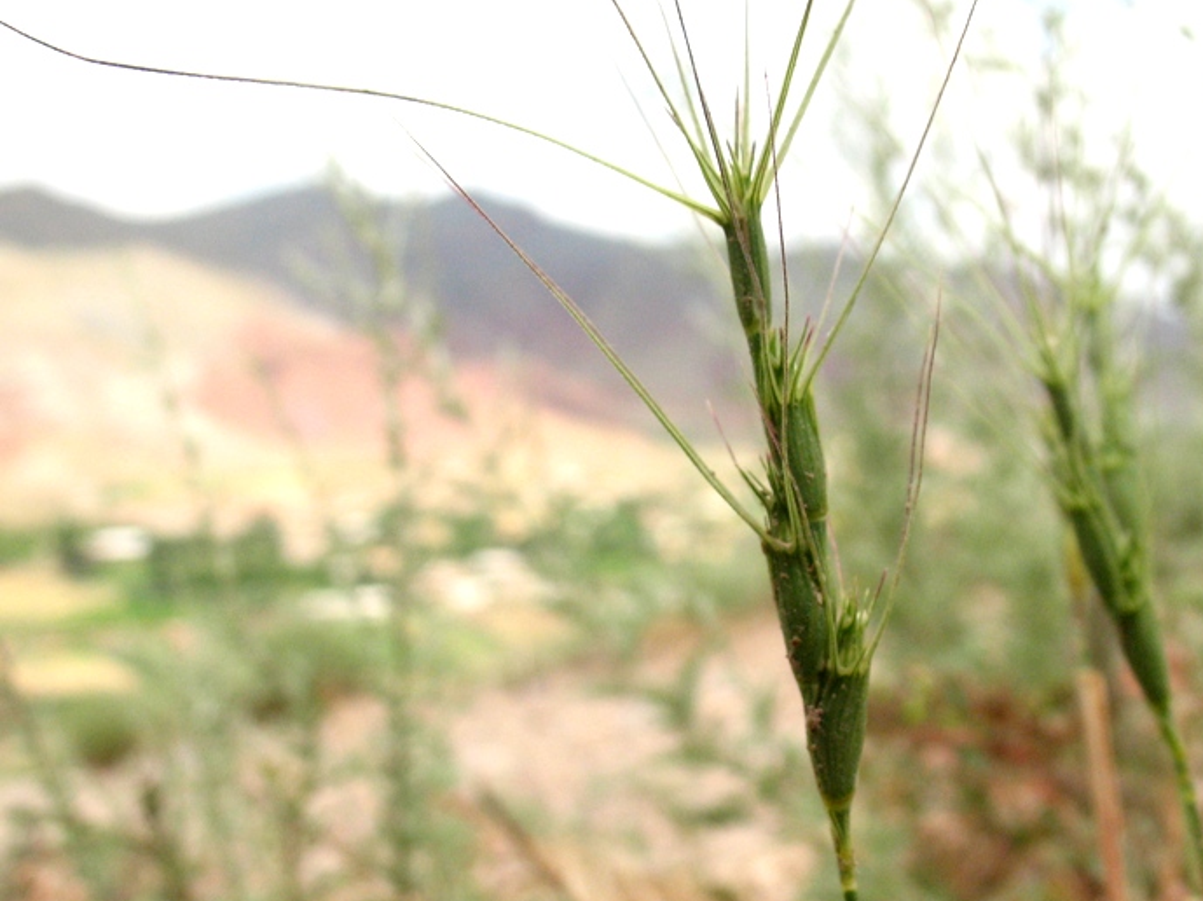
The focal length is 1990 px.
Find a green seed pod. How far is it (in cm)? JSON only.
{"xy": [838, 732], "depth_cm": 14.9}
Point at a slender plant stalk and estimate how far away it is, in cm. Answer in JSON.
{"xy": [1130, 591], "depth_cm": 19.1}
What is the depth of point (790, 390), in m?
0.144
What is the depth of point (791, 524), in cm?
14.5
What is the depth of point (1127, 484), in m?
0.202
